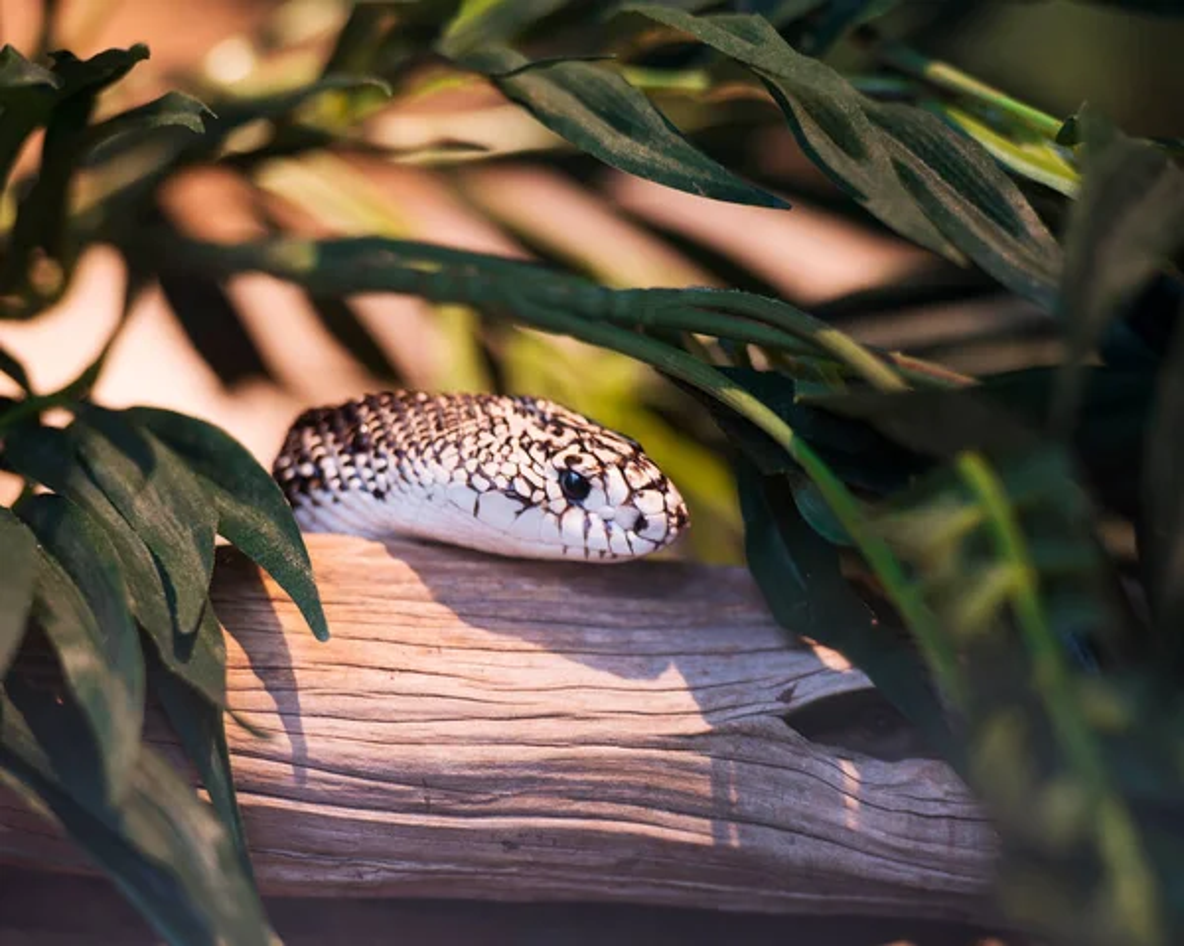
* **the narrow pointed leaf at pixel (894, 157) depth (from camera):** 25 centimeters
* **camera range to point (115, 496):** 25 centimeters
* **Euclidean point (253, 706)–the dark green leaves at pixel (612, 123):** 10 centimeters
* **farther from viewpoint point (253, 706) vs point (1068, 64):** point (1068, 64)
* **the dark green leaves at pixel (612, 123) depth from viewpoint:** 27 centimeters
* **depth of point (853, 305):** 33 centimeters
